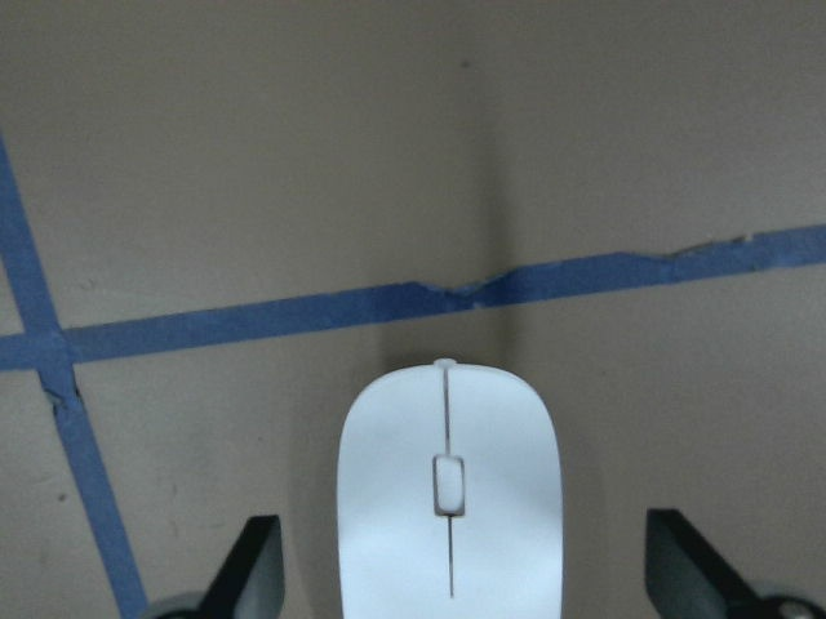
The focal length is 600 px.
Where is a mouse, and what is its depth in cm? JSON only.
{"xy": [448, 484], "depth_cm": 14.9}
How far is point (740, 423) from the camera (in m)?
0.166
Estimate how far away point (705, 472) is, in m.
0.170
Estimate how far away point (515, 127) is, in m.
0.146
